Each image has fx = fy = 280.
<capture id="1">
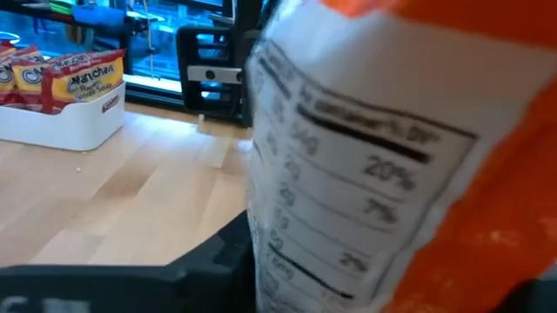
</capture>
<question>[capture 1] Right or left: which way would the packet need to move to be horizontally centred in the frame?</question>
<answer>right</answer>
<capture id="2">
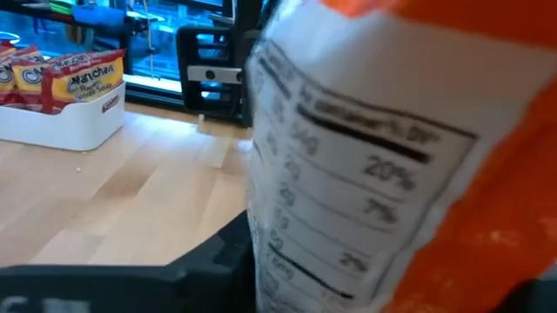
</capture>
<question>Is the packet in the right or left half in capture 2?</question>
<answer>left</answer>
